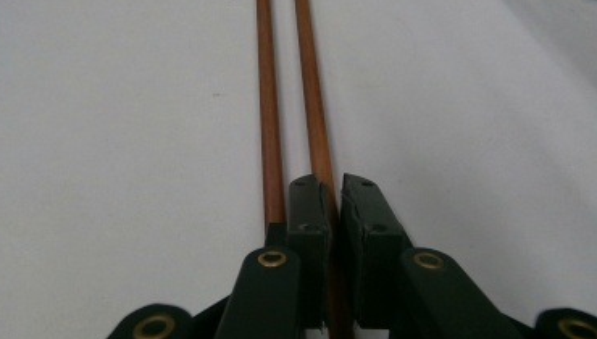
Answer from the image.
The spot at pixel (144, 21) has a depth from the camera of 14.7 cm.
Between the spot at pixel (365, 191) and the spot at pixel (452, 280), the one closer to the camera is the spot at pixel (452, 280).
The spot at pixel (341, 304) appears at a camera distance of 8.4 cm.
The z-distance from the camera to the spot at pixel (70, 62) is 14.1 cm.
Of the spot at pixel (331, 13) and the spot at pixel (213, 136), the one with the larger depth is the spot at pixel (331, 13).
